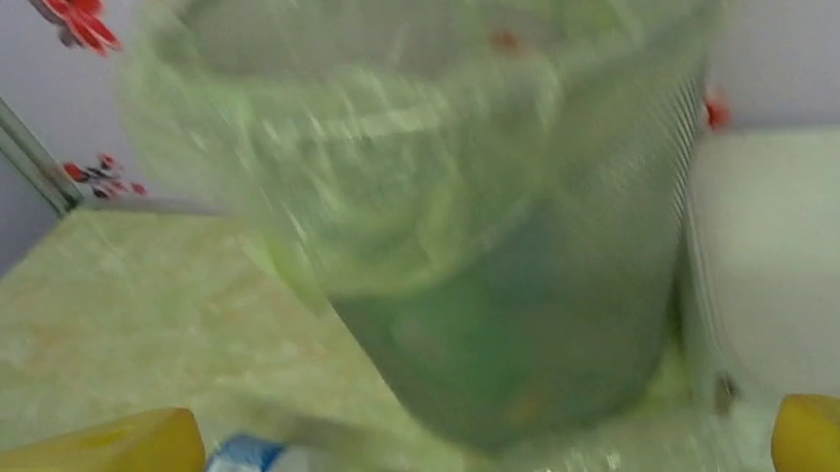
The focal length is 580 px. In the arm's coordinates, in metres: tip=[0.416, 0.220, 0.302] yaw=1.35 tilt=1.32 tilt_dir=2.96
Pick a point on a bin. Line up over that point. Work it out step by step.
Bin: pixel (458, 147)
Where the gripper would land: below the picture
Gap right in the picture ≈ -0.007 m
Gap up in the picture ≈ 0.091 m
Picture right, in the arm's axes = (cos(yaw), sin(yaw)) = (cos(1.35), sin(1.35)) = (0.219, 0.976)
Picture up, in the arm's axes = (-sin(yaw), cos(yaw)) = (-0.976, 0.219)
Move = gap right * picture right + gap up * picture up = -0.007 * (0.219, 0.976) + 0.091 * (-0.976, 0.219) = (-0.090, 0.013) m
New position = tip + move = (0.416, 0.220) + (-0.090, 0.013) = (0.326, 0.233) m
Distance to move = sqrt((-0.090)^2 + 0.013^2) = 0.091 m
Lined up before moving (within 0.02 m)? 0.091 >= 0.02, so no
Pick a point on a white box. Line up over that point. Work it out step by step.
White box: pixel (826, 250)
Where the gripper would land: below the picture
Gap right in the picture ≈ 0.173 m
Gap up in the picture ≈ 0.192 m
Picture right, in the arm's axes = (cos(yaw), sin(yaw)) = (cos(1.35), sin(1.35)) = (0.219, 0.976)
Picture up, in the arm's axes = (-sin(yaw), cos(yaw)) = (-0.976, 0.219)
Move = gap right * picture right + gap up * picture up = 0.173 * (0.219, 0.976) + 0.192 * (-0.976, 0.219) = (-0.150, 0.211) m
New position = tip + move = (0.416, 0.220) + (-0.150, 0.211) = (0.266, 0.431) m
Distance to move = sqrt((-0.150)^2 + 0.211^2) = 0.259 m
Lined up before moving (within 0.02 m)? 0.259 >= 0.02, so no
